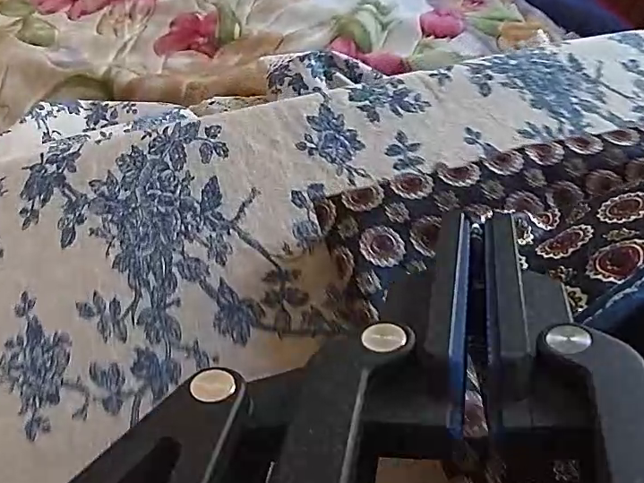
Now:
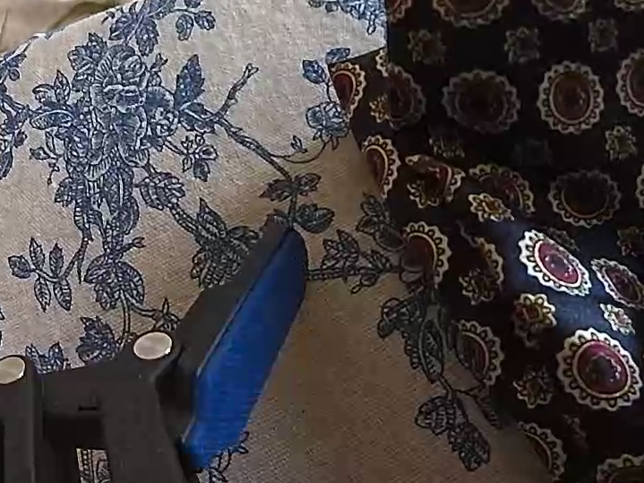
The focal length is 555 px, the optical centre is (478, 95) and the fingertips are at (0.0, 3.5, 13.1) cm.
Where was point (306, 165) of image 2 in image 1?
[292, 262]
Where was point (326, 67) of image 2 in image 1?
[308, 198]
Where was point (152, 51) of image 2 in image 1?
[182, 168]
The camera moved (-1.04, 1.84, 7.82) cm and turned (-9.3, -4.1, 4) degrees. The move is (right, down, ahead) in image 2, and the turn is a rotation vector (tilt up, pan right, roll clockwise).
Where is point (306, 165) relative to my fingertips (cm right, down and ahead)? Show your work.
Same point in image 1: (292, 262)
Lens distortion: too large to triangulate
Estimated depth ≈ 14.1 cm
Right of the camera = (x - centre x) × depth / focal length = (306 - 478) × 14.1 / 555 = -4.4 cm
Down from the camera = (y - centre y) × depth / focal length = (165 - 95) × 14.1 / 555 = 1.8 cm
Offset = (right, down, depth) - fingertips = (-4.4, 1.8, 14.1) - (0.0, 3.5, 13.1) = (-4.4, -1.7, 1.0) cm
Would closing now pinch that exact spot? maybe
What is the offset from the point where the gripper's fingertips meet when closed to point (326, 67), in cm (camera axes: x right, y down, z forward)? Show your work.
Same point in image 1: (308, 198)
Lens distortion: too large to triangulate
Estimated depth ≈ 16.3 cm
Right of the camera ≈ -4.6 cm
Down from the camera ≈ -0.9 cm
Offset = (right, down, depth) - fingertips = (-4.6, -0.9, 16.3) - (0.0, 3.5, 13.1) = (-4.6, -4.4, 3.2) cm
Would closing now pinch that exact spot? no
